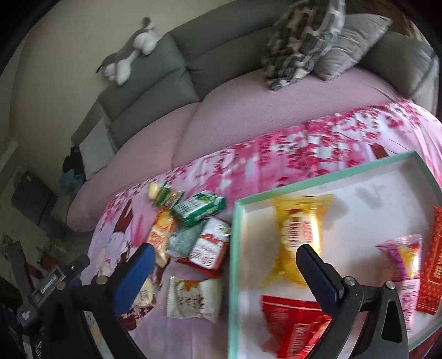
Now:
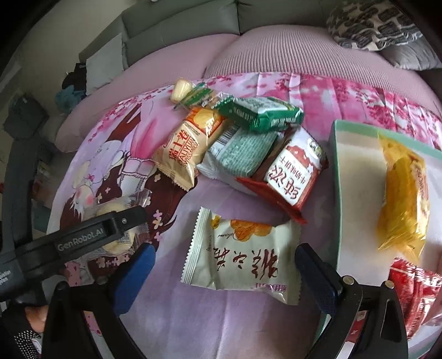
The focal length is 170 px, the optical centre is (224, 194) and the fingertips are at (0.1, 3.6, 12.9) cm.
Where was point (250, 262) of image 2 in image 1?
[192, 301]
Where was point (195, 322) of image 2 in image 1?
[178, 341]
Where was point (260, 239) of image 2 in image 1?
[195, 289]
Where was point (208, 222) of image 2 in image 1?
[174, 283]
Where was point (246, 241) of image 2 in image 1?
[189, 291]
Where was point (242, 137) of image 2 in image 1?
[185, 230]
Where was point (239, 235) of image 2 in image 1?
[186, 288]
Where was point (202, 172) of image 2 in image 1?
[170, 254]
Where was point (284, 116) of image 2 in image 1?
[204, 210]
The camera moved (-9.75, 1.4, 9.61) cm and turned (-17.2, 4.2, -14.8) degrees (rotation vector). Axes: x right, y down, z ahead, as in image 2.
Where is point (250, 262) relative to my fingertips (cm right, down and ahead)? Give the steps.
Same point in image 1: (192, 301)
Lens distortion: too large to triangulate
Estimated depth ≈ 11.1 cm
Right of the camera ≈ 1.9 cm
Down from the camera ≈ 4.7 cm
Offset = (right, down, depth) - fingertips = (1.9, 4.7, 11.1) - (0.1, 3.6, 12.9) = (1.8, 1.1, -1.8) cm
If I closed now, would that point be between the fingertips? yes
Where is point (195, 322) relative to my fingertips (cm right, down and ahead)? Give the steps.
Same point in image 1: (178, 341)
Lens distortion: too large to triangulate
Estimated depth ≈ 11.6 cm
Right of the camera ≈ -2.5 cm
Down from the camera ≈ 11.2 cm
Offset = (right, down, depth) - fingertips = (-2.5, 11.2, 11.6) - (0.1, 3.6, 12.9) = (-2.6, 7.6, -1.3) cm
If I closed now, would that point be between the fingertips? no
